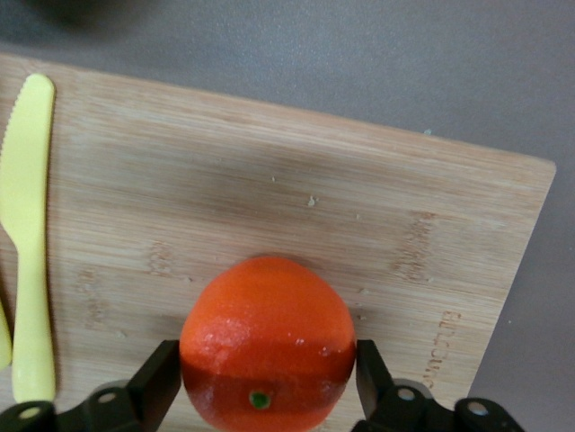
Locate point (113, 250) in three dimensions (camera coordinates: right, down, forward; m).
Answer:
(-0.086, 0.015, 0.169)

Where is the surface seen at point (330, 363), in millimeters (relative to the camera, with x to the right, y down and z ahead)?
(15, 54, 131)

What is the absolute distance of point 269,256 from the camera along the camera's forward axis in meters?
0.168

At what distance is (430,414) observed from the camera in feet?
0.339

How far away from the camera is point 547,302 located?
19.6 centimetres

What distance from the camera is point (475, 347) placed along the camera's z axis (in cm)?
18.8

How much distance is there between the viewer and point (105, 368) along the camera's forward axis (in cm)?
18.9

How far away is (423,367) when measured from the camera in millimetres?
191

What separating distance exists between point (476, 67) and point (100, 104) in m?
0.172

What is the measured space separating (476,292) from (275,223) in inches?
4.33

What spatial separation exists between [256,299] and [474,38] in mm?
151

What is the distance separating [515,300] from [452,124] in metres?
0.107

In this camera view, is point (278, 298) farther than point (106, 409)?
Yes

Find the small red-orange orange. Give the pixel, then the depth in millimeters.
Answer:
(268, 341), 126 millimeters

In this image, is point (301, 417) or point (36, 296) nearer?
point (301, 417)

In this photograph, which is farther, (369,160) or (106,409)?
(369,160)

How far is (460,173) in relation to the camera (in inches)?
6.37

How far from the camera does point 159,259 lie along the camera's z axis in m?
0.171
